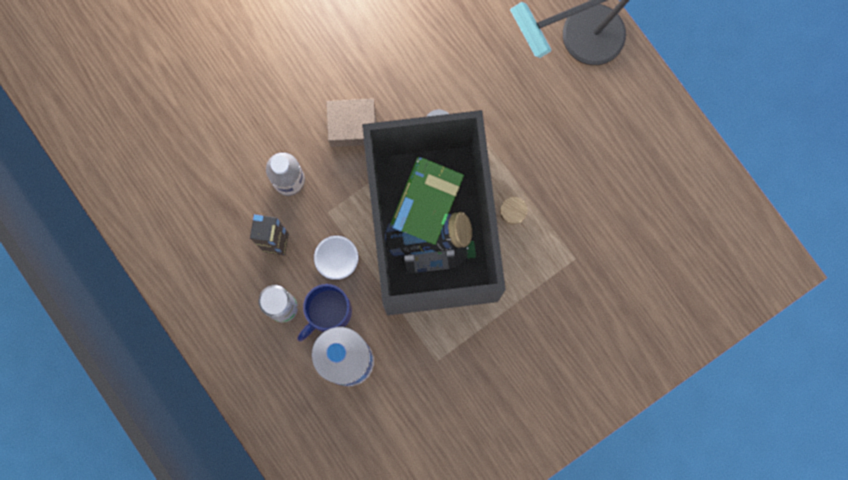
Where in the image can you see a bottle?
(342, 357)

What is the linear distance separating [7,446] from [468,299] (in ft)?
5.14

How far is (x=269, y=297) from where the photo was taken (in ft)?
6.71

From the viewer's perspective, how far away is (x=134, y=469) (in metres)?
3.05

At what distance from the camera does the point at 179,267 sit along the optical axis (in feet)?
7.18

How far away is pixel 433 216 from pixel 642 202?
1.456 ft

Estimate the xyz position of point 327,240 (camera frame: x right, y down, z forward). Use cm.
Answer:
(-17.3, 0.1, 217.6)

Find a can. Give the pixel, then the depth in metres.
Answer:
(278, 304), 2.044 metres

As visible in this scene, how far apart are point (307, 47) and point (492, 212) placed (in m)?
0.52

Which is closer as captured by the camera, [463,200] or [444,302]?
[444,302]

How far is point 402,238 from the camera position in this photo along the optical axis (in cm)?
206.8

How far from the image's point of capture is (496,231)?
6.475 feet

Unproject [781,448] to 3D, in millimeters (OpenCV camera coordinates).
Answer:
(898, 524, 3053)

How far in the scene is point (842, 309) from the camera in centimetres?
310.3

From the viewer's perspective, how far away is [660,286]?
7.157ft

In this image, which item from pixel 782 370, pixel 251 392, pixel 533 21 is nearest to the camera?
pixel 533 21

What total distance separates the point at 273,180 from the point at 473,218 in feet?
1.21

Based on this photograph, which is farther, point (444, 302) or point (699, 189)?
point (699, 189)

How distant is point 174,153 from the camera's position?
221.8 centimetres
